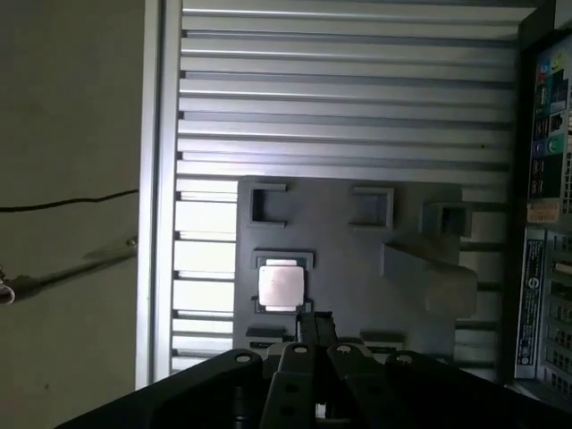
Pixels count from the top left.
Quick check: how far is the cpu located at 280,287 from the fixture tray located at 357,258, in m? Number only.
0.080
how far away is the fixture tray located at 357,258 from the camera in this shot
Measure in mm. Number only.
342
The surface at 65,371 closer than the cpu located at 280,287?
No.
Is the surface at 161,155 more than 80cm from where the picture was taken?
No.
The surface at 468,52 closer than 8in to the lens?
No.
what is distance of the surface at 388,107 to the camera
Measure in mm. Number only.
343
